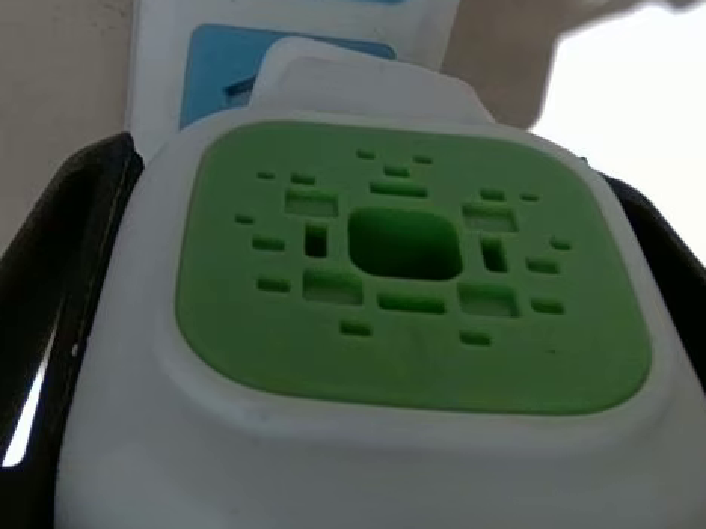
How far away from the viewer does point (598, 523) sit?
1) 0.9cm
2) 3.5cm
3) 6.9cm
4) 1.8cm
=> 3
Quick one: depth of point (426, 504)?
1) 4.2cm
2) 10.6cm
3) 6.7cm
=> 3
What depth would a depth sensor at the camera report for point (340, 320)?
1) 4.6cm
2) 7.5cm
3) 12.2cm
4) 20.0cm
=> 2
